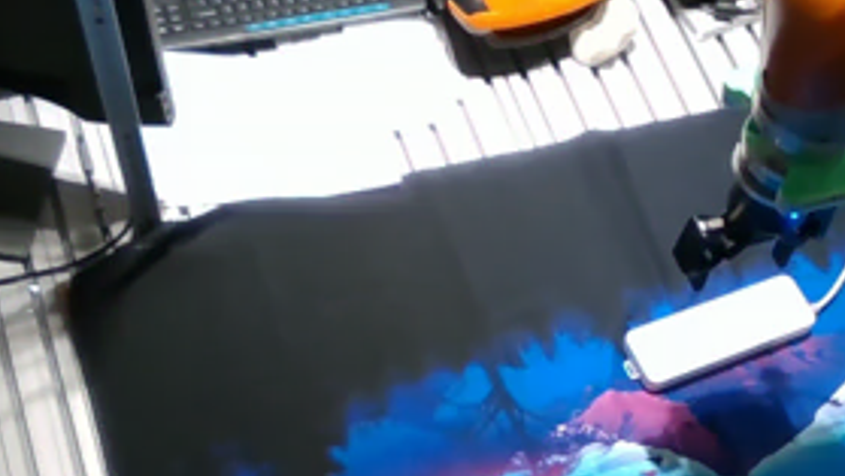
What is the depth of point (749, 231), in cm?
125.3
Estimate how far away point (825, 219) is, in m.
1.284
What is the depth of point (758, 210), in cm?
120.3
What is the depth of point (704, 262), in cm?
128.2
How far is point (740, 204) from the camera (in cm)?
121.6
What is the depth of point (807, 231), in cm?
130.8
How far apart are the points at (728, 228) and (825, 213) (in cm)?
10.1
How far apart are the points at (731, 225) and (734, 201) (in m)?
0.025
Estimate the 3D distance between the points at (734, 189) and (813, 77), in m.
0.213
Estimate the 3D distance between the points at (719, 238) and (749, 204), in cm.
7.5
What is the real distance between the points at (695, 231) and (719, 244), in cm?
3.9
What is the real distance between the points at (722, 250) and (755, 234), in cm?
3.6
